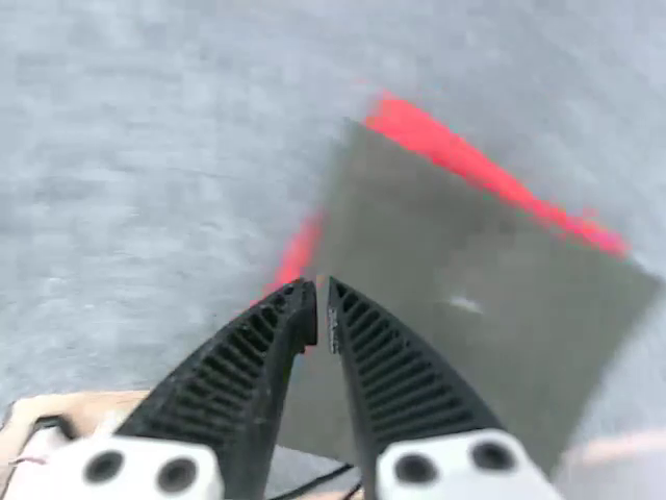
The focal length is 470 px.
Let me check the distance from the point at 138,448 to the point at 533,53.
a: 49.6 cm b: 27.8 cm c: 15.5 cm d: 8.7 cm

b

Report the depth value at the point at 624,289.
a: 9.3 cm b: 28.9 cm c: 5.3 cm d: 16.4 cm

b

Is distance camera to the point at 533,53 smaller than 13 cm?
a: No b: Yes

a

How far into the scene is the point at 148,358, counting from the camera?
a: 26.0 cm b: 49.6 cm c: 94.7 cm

a

